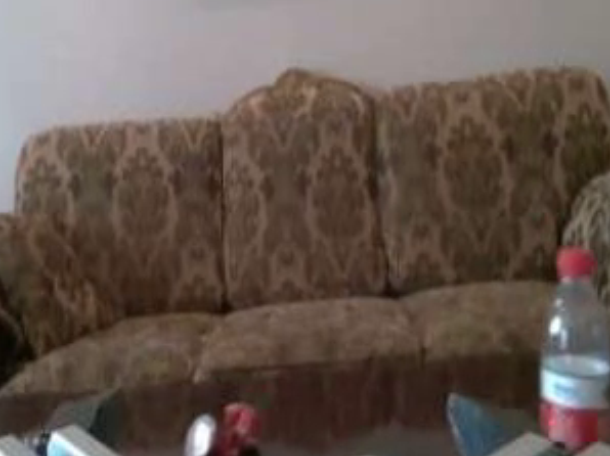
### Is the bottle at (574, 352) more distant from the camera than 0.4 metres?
Yes.

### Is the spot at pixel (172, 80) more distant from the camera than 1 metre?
Yes.

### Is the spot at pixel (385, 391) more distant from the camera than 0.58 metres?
Yes.

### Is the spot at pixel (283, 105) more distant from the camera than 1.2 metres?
Yes.

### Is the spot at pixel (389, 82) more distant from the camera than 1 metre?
Yes.

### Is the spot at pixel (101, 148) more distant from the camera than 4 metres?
No.

